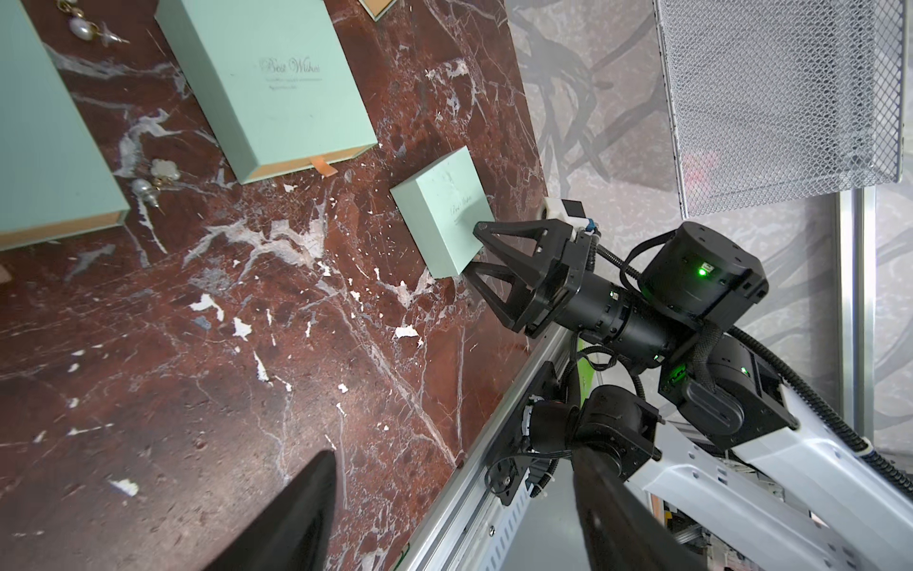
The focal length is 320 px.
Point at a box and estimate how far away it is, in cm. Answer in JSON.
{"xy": [261, 58], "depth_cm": 18.4}
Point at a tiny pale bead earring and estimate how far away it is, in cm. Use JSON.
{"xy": [83, 28], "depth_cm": 15.2}
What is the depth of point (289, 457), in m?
0.209
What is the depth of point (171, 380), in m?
0.170
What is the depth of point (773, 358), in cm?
28.5
